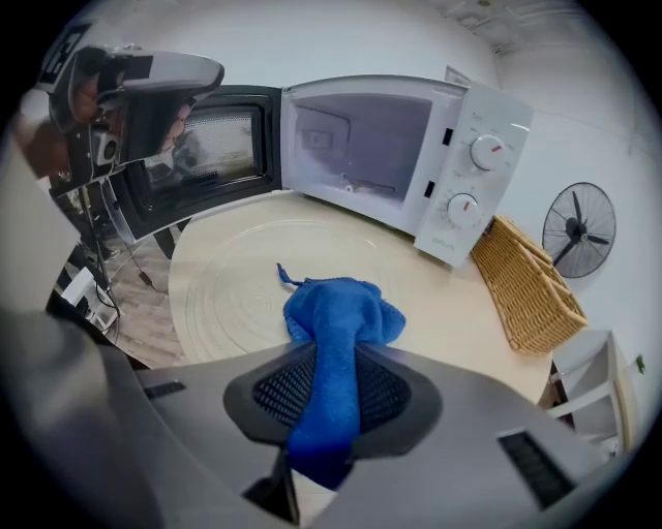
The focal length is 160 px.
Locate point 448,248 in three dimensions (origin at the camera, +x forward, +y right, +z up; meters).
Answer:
(0.199, 0.167, 0.025)

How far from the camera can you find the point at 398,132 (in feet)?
1.123

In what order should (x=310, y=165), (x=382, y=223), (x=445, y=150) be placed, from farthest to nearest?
(x=310, y=165) → (x=382, y=223) → (x=445, y=150)

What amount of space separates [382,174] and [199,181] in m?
0.464

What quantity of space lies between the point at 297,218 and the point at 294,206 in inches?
2.45

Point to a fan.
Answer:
[579, 234]

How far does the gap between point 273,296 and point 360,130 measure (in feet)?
1.785

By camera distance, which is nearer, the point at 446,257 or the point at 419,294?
the point at 419,294

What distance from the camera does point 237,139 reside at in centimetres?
23.8

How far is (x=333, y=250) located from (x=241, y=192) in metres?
0.259

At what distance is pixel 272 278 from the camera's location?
180 mm

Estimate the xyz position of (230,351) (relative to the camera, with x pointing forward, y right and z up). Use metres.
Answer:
(0.114, -0.094, -0.078)

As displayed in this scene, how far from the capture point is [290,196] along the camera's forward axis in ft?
1.215

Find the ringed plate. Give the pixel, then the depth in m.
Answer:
(243, 285), 0.167 m

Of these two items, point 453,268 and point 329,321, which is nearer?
point 329,321

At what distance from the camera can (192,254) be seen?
19.0cm

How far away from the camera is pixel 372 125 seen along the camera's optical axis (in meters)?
0.373

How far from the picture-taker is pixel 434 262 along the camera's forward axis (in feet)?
0.774

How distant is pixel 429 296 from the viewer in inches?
7.27
